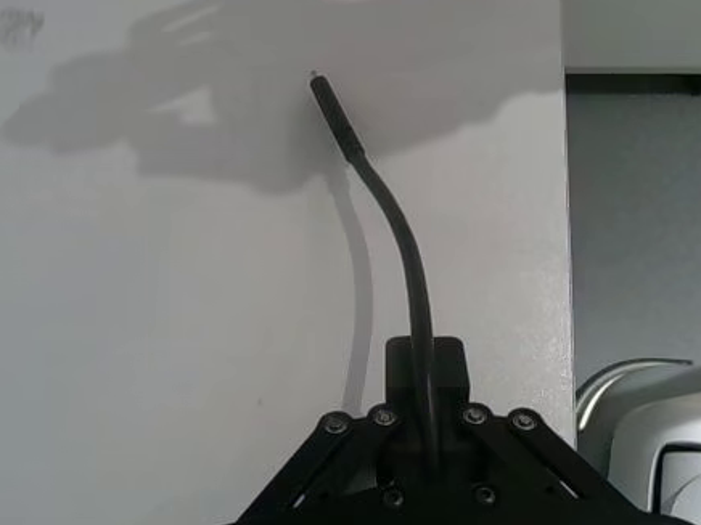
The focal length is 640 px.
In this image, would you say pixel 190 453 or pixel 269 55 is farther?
pixel 269 55

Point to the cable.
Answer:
(402, 246)

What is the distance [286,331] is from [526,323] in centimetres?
8.5

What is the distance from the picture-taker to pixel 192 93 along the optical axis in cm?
26.5

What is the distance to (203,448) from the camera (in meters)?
0.19

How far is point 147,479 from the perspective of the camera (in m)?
0.19

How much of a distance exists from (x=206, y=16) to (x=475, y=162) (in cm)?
13.4

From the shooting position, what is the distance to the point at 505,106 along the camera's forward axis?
278mm

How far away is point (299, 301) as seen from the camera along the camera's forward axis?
0.22m

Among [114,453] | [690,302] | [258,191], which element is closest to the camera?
[114,453]

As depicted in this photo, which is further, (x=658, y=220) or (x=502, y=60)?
(x=658, y=220)

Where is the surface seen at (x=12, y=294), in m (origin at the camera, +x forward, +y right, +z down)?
(0.215, -0.109, 0.011)

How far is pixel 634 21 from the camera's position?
90.7 centimetres

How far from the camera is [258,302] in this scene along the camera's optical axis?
0.707 ft

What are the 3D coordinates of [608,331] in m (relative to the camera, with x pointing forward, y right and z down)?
(0.831, 0.351, 0.094)

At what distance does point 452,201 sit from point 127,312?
4.87 inches

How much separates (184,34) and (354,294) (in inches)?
5.65

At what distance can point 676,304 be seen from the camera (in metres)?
0.86
